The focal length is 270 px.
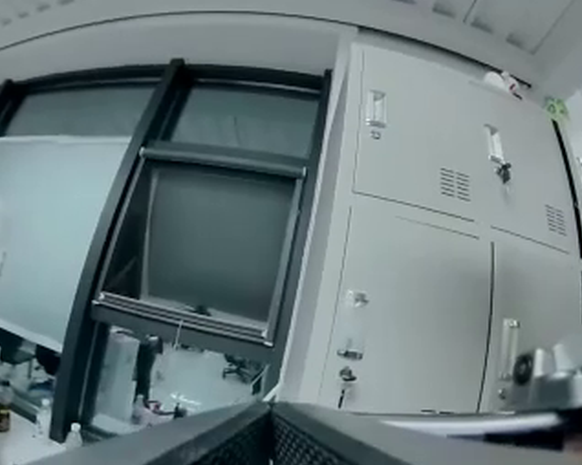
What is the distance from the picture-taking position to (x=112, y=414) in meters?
1.08

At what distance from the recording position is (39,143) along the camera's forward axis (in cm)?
140.9

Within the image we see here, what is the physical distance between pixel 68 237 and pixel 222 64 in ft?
4.41

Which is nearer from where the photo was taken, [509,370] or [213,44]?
[509,370]

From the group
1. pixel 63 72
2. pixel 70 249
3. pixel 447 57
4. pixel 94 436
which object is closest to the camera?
pixel 94 436

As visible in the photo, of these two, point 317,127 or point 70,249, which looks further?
point 317,127

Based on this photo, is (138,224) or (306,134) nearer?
(138,224)

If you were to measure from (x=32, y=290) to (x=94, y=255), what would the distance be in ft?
1.72

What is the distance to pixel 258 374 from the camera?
3.971ft

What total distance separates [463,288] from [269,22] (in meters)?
1.54

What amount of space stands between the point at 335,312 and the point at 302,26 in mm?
1507

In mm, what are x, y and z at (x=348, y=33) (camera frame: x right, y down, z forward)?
(316, -1046, 1324)

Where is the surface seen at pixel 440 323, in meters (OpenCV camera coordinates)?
(0.253, 0.145, 0.424)

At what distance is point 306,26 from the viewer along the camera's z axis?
1.32 meters

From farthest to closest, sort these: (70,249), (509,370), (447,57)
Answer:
1. (447,57)
2. (70,249)
3. (509,370)

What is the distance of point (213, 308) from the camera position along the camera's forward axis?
130.5 cm

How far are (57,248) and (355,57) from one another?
1576mm

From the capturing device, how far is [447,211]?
0.50 meters

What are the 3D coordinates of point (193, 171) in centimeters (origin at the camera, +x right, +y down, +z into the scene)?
(-50.5, -33.0, 139.1)

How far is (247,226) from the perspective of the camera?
135.9 centimetres

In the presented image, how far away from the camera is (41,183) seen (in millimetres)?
1306

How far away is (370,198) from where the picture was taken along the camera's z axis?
49.6 cm

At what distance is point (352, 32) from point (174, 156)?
112.7cm
